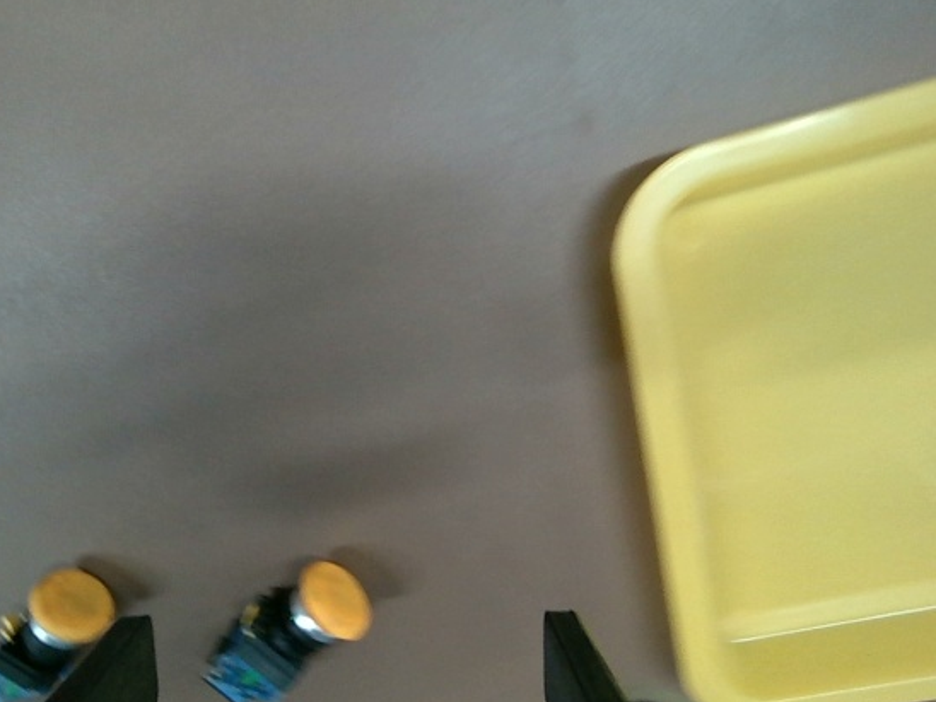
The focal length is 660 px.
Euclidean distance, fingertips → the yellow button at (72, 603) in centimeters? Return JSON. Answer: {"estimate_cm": 20.9}
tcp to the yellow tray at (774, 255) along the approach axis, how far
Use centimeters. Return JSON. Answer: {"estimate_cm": 10.9}
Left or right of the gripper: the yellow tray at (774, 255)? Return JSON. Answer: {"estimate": "right"}
